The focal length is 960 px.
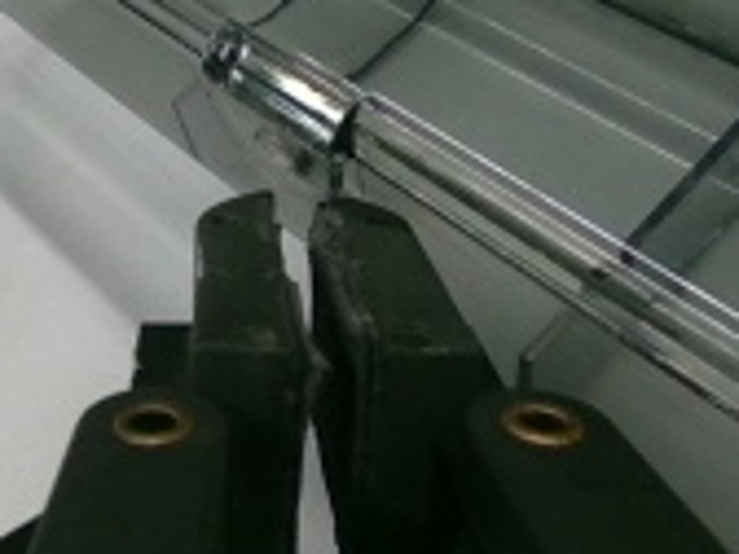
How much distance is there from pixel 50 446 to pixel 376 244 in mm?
69

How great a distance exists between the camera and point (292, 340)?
7.3 centimetres

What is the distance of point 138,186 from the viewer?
155mm

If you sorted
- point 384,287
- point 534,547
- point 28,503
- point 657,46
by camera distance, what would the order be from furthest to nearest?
point 657,46 > point 28,503 > point 384,287 > point 534,547

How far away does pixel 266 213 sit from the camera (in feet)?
0.307

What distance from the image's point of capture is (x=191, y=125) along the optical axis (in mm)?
120

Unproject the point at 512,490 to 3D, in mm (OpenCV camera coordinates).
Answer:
(9, 13, 63)

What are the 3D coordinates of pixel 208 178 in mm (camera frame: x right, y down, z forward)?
(-26, -16, 154)

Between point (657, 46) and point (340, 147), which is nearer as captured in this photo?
point (340, 147)

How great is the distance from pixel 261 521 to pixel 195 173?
0.090m

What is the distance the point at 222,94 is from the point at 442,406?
0.042 m

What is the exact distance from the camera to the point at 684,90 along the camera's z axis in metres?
0.150

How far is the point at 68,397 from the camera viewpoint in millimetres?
136

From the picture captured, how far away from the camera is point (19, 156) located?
16.1 cm

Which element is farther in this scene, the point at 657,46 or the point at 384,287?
the point at 657,46

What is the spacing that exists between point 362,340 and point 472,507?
0.014 metres

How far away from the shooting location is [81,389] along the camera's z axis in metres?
0.136

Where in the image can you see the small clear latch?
[283, 90]
